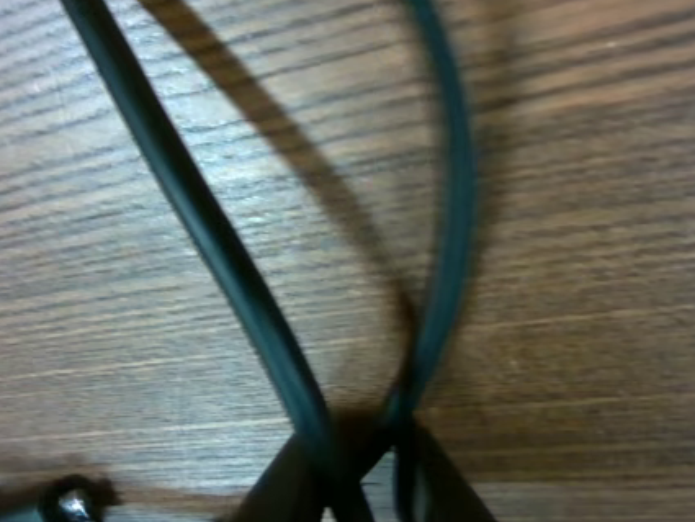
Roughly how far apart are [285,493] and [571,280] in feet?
0.172

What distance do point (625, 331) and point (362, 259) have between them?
0.044 m

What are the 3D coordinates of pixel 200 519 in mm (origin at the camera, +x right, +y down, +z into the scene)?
(-31, 55, 115)

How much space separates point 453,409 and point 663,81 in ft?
0.200

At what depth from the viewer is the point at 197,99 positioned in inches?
3.51

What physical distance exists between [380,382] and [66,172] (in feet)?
0.228

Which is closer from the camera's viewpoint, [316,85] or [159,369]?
[316,85]

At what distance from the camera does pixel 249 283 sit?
79 mm

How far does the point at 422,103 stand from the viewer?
0.080m

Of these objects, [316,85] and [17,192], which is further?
[17,192]

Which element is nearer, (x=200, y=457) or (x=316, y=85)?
(x=316, y=85)

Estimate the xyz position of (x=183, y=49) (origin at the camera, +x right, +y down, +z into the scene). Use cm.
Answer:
(-2.7, -3.5, 8.8)

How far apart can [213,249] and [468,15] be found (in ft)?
0.166

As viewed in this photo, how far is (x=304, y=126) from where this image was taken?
8.6cm

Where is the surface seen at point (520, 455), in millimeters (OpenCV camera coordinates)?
(30, 34, 92)

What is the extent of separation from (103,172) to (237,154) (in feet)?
0.088

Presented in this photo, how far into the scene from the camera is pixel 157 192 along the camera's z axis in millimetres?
96

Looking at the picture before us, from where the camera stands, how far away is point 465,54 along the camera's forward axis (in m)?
0.077

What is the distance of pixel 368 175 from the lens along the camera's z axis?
0.281 ft

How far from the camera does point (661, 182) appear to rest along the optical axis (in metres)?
0.075

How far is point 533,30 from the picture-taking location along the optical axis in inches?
2.90
